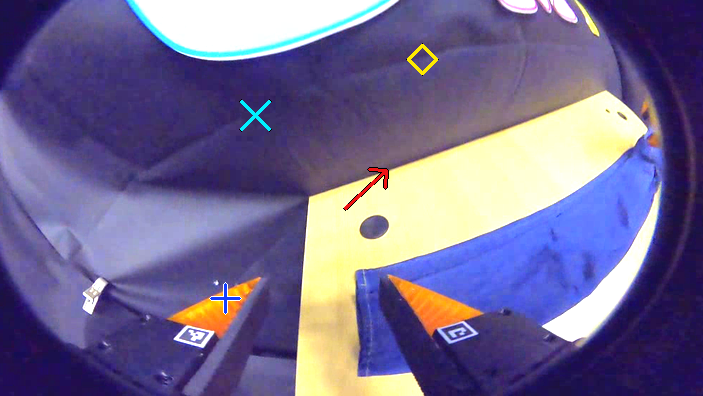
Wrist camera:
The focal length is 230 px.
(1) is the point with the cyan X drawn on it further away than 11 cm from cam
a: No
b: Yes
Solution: b
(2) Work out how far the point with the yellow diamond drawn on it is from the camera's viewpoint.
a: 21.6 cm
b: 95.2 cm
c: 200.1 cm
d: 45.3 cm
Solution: a
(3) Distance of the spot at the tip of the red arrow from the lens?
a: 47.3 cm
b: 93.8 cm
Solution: a
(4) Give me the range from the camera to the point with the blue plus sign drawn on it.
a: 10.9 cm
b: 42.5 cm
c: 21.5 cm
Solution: a
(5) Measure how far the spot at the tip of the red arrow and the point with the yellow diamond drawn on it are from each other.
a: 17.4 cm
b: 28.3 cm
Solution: b
